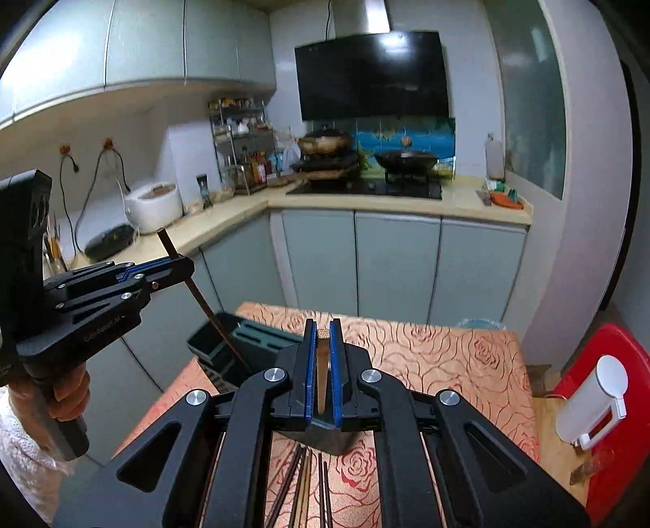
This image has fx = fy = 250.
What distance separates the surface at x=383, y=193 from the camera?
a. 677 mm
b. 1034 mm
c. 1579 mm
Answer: b
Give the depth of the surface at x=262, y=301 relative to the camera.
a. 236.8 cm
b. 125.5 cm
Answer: b
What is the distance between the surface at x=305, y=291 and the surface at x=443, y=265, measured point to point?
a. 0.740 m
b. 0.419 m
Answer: a
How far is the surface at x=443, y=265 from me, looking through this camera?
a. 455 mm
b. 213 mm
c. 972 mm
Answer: c
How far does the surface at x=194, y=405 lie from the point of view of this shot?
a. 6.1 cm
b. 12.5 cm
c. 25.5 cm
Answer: a
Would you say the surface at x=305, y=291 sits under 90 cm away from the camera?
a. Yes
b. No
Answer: b
